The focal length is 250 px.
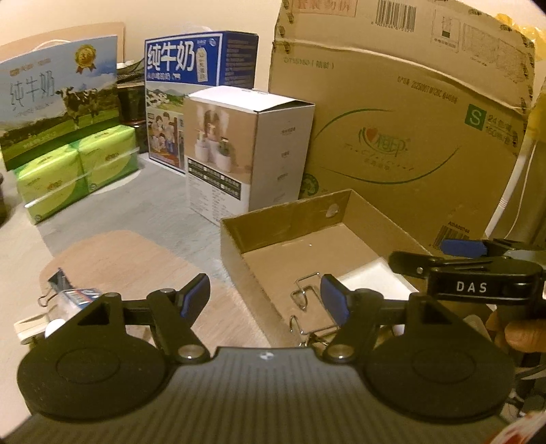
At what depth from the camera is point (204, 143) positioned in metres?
0.31

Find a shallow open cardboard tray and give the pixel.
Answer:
(235, 235)

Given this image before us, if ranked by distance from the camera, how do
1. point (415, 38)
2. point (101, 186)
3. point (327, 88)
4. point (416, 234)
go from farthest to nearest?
point (101, 186) → point (416, 234) → point (327, 88) → point (415, 38)

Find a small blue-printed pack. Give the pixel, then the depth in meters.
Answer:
(80, 295), 0.189 meters

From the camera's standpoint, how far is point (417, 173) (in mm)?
306

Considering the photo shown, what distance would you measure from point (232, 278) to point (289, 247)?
0.10 m

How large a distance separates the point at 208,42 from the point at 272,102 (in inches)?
6.93

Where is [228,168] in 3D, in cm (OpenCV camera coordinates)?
(-4.6, -5.8, 30.6)

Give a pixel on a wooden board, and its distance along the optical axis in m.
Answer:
[119,259], 0.293 m

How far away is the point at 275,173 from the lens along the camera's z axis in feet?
1.08

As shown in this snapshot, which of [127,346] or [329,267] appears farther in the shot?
[329,267]

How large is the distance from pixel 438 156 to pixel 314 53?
22.5cm

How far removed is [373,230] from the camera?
349 mm

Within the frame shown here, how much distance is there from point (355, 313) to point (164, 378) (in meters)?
0.06

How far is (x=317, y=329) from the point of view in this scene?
0.25 m

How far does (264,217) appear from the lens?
12.12 inches

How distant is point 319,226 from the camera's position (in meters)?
0.38

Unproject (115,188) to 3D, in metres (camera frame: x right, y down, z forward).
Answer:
(-0.290, -0.055, 0.427)

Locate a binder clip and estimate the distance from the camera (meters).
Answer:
(55, 283), 0.200 meters

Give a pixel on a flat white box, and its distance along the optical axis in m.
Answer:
[372, 277], 0.304 m

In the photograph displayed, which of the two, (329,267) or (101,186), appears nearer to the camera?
(329,267)

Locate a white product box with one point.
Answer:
(238, 150)

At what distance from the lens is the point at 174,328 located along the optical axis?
0.07m
